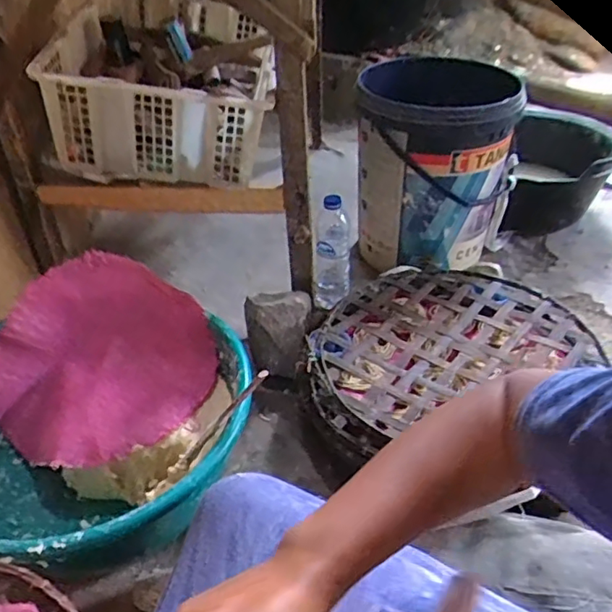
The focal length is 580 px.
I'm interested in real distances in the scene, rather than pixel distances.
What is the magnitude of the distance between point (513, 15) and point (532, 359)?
176.0 cm

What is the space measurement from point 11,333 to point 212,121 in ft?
1.423

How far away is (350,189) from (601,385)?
1.227 meters

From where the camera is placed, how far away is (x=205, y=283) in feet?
3.949

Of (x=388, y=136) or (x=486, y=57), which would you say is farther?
(x=486, y=57)

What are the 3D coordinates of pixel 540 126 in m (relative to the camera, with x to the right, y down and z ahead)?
(0.596, -0.458, 1.474)

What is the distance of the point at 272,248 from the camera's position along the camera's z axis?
1.310 metres

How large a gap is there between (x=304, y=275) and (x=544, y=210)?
57.9 cm

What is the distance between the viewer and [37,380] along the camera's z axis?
0.885m

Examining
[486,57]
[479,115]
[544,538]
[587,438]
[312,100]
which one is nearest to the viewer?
[587,438]

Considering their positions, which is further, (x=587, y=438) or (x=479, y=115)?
(x=479, y=115)

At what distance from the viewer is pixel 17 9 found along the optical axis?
0.955 m

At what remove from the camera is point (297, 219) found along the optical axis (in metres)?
1.025

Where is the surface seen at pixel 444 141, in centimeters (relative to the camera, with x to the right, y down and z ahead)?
(24.8, -29.5, 103.7)

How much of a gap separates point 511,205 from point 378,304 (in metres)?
0.469

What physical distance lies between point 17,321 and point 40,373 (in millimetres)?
89

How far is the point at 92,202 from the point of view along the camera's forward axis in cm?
101.8

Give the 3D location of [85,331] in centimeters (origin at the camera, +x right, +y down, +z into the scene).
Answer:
(-34.1, 4.0, 89.5)

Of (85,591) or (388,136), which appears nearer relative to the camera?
(85,591)

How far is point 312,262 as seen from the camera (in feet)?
3.565

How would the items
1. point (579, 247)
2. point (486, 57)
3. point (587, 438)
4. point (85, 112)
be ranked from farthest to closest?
point (486, 57)
point (579, 247)
point (85, 112)
point (587, 438)

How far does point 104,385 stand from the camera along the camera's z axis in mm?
842

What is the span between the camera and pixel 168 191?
98.6 centimetres
